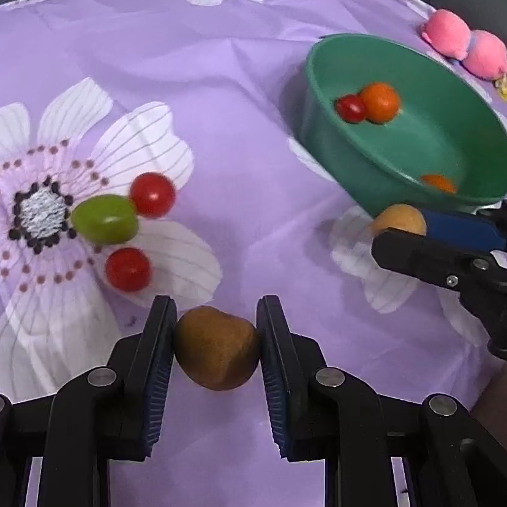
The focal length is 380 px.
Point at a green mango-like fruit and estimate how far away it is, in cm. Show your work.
Position in the image: (102, 218)
Opposite edges: (105, 195), (105, 245)
Apparent size = 245 - 195 = 50 px
Physical size: about 3.2 cm
Depth = focal length * physical size / apparent size = 380 * 3.2 / 50 = 24.3 cm
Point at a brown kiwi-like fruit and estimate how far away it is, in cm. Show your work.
Position in the image: (218, 349)
Opposite edges: (174, 335), (257, 365)
Apparent size = sqrt((257 - 174)^2 + (365 - 335)^2) = 88 px
Physical size: about 2.5 cm
Depth = focal length * physical size / apparent size = 380 * 2.5 / 88 = 10.8 cm
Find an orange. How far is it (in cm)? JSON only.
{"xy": [381, 103], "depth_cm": 34.0}
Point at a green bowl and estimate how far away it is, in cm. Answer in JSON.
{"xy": [446, 130], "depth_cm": 34.4}
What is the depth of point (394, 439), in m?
0.062
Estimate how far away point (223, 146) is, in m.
0.287
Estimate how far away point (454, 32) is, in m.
0.509
